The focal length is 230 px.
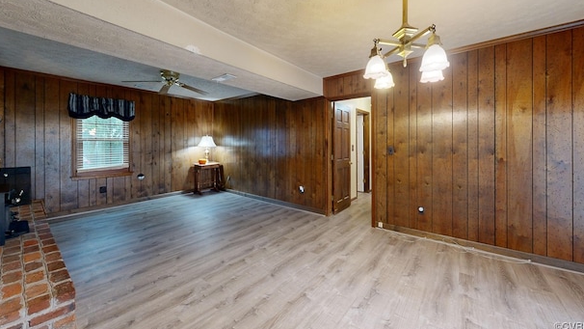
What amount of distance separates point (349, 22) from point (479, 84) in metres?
1.80

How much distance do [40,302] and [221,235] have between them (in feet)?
6.35

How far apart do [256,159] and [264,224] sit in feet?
6.79

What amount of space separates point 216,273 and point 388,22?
302 cm

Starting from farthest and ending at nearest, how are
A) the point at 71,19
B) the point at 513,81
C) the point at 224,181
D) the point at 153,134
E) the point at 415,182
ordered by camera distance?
the point at 224,181, the point at 153,134, the point at 415,182, the point at 513,81, the point at 71,19

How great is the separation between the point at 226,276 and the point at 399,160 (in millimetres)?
2714

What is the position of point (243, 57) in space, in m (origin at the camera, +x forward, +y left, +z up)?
(2.60, 0.55, 1.21)

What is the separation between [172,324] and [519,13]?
3884mm

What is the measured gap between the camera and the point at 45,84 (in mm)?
4096

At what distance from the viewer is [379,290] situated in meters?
2.06

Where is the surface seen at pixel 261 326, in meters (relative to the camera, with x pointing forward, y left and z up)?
(1.68, 0.22, -1.17)

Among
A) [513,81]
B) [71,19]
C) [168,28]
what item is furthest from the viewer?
[513,81]

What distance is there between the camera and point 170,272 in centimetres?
240

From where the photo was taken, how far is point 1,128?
12.2 feet

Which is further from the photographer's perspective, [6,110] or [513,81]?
[6,110]

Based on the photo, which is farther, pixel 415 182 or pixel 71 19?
pixel 415 182

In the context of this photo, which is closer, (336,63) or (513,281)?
(513,281)

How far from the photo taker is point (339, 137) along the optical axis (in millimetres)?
4548

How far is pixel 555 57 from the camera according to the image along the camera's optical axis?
90.0 inches

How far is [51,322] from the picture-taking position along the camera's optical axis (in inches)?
60.6

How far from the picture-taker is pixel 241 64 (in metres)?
2.59

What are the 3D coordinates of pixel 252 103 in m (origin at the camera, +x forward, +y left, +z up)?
(5.53, 0.95, 1.46)

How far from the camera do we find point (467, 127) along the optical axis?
279 centimetres
